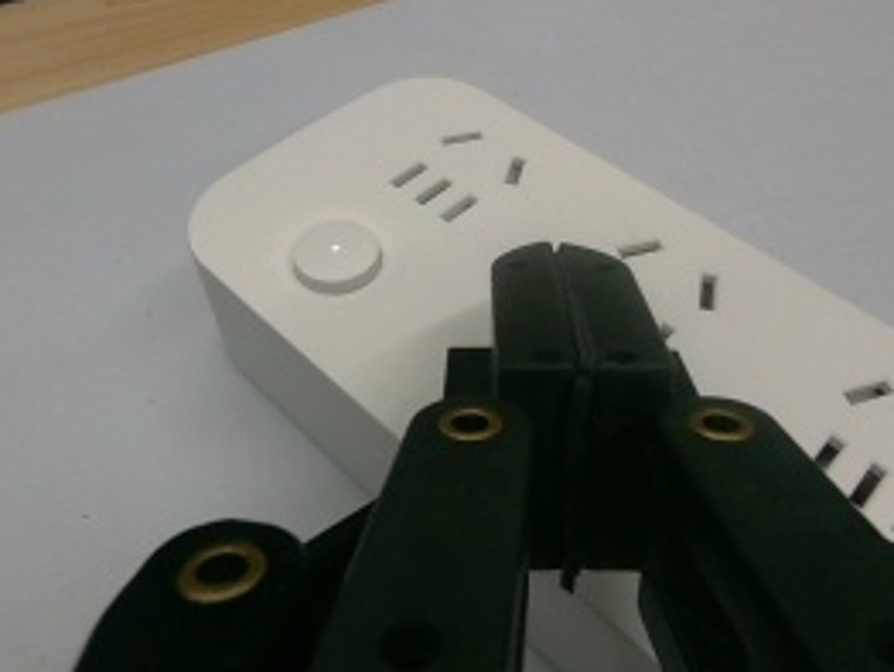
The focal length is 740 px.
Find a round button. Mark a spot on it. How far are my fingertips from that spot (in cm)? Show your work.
Where the fingertips would meet: at (567, 358), depth ≈ 11.2 cm
Round button: at (339, 254), depth ≈ 12.2 cm
Ahead = object depth - fingertip depth = 12.2 - 11.2 = 1.0 cm
Right of the fingertips ≈ -3.7 cm
Down from the fingertips ≈ -1.7 cm
Distance = √(ahead² + right² + down²) = √(1.0² + (-3.7)² + (-1.7)²) = 4.2 cm
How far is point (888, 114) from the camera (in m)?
0.210
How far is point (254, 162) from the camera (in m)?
0.137
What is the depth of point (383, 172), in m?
0.136
